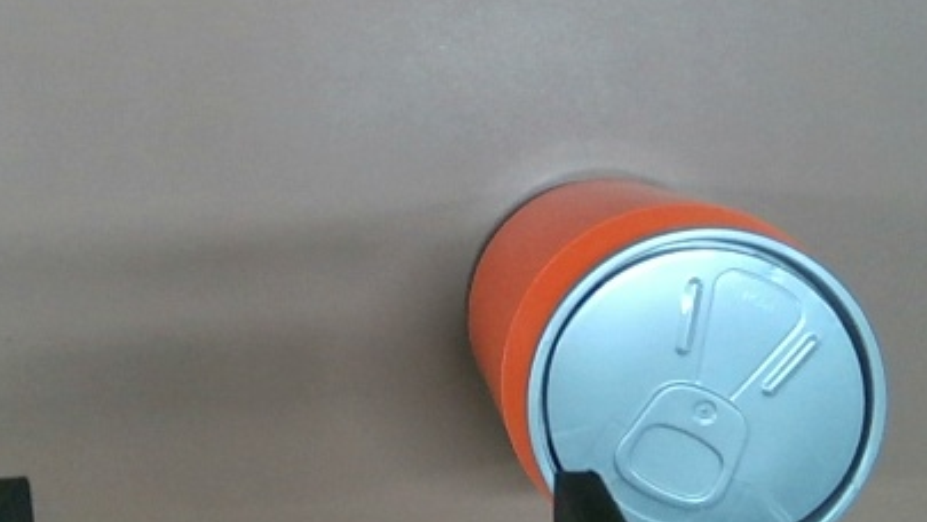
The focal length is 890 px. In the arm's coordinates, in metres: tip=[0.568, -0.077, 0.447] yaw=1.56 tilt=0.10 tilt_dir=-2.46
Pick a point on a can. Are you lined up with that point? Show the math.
Can: at (664, 351)
Going straight down, the gripper lands at: (375, 227)
Offset right in the picture ≈ 0.140 m
Offset up in the picture ≈ -0.036 m
Picture right, in the arm's axes = (cos(yaw), sin(yaw)) = (cos(1.56), sin(1.56)) = (0.011, 1.000)
Picture up, in the arm's axes = (-sin(yaw), cos(yaw)) = (-1.000, 0.011)
Move = offset right * picture right + offset up * picture up = 0.140 * (0.011, 1.000) + (-0.036) * (-1.000, 0.011) = (0.038, 0.140) m
Goal = tip + move = (0.568, -0.077) + (0.038, 0.140) = (0.606, 0.063) m
Distance to move = sqrt(0.038^2 + 0.140^2) = 0.145 m
Lined up (within 0.02 m)? 0.145 >= 0.02, so no
